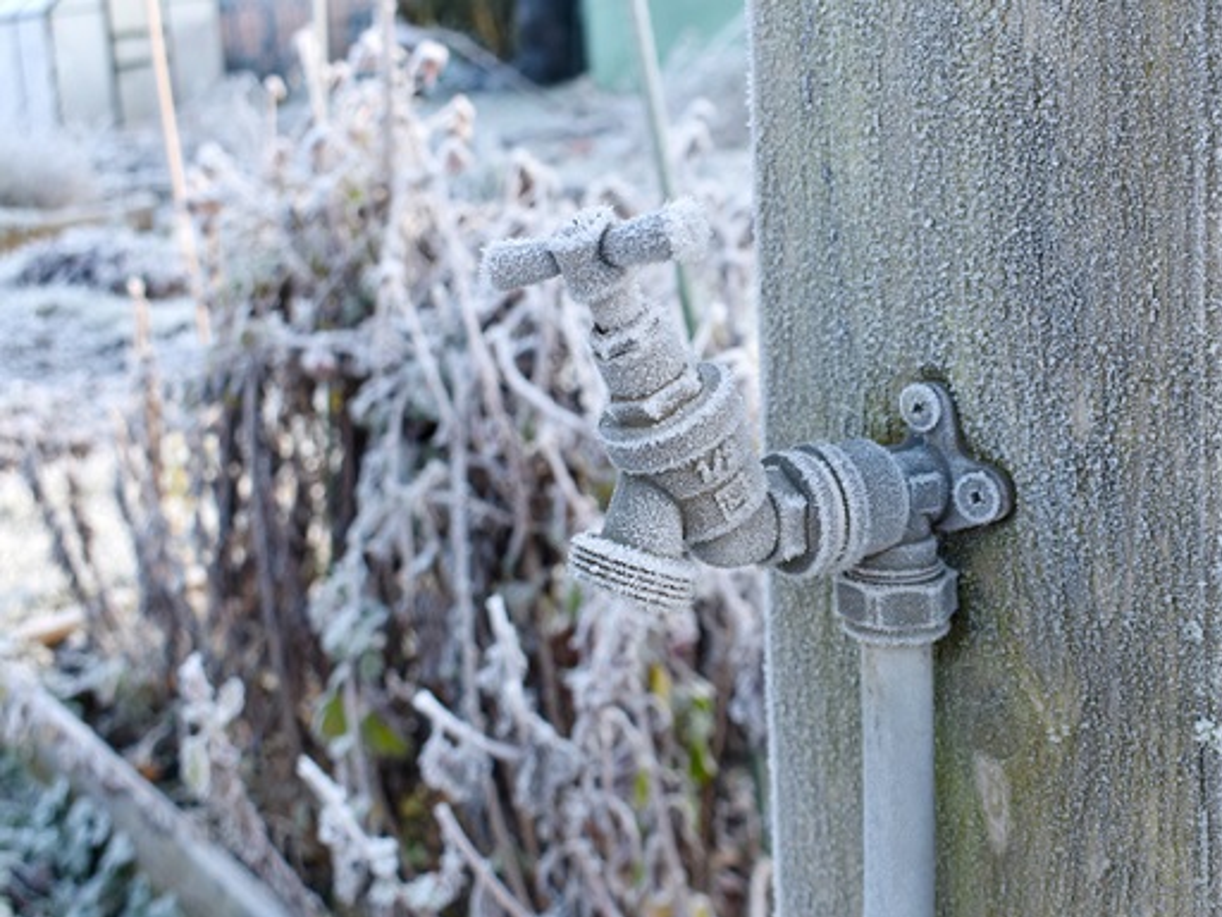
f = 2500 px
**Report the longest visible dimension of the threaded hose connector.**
About 1.0 inches.

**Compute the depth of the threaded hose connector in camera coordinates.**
About 19.4 inches.

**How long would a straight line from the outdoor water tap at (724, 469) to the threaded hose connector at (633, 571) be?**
About 1.1 inches.

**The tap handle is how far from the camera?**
About 18.6 inches.

